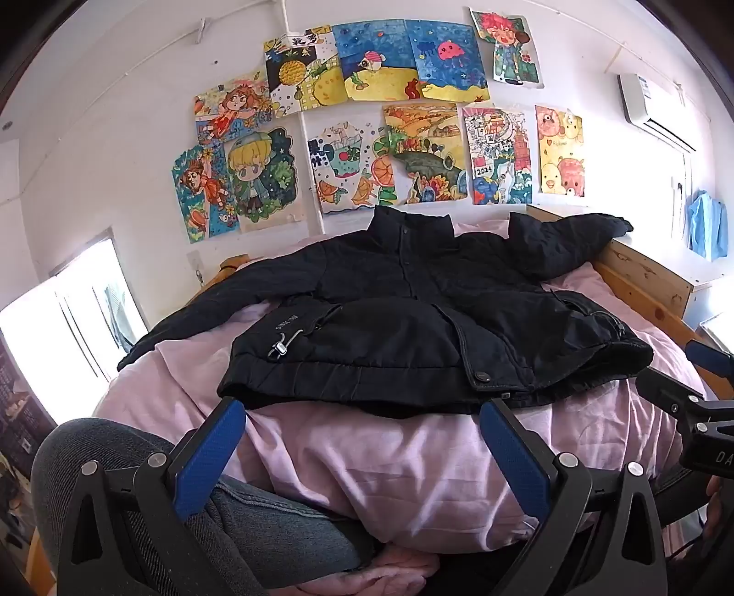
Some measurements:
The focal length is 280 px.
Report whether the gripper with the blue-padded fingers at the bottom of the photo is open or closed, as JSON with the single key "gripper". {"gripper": "open"}
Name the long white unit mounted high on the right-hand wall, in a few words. a wall-mounted air conditioner
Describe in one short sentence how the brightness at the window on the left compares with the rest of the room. The window on the left is overexposed and much brighter than the rest of the room.
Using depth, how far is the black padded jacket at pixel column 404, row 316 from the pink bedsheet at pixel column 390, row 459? ~13.7 centimeters
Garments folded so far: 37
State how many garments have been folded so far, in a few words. 37 garments
